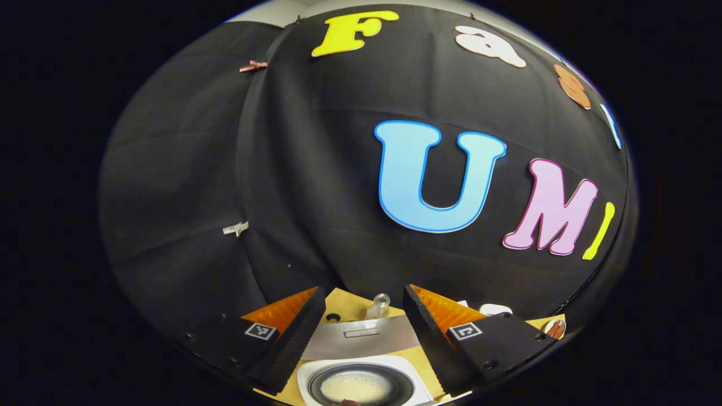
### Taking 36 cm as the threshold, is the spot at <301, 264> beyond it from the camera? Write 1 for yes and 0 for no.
1

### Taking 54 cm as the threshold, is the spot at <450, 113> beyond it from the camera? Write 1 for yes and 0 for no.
0

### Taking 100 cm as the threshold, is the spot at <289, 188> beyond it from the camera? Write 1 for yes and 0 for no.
0

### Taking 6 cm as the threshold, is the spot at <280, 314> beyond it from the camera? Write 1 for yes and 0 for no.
1

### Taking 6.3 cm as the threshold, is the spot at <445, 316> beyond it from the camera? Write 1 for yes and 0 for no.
1

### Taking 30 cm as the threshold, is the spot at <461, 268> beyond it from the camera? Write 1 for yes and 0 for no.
1

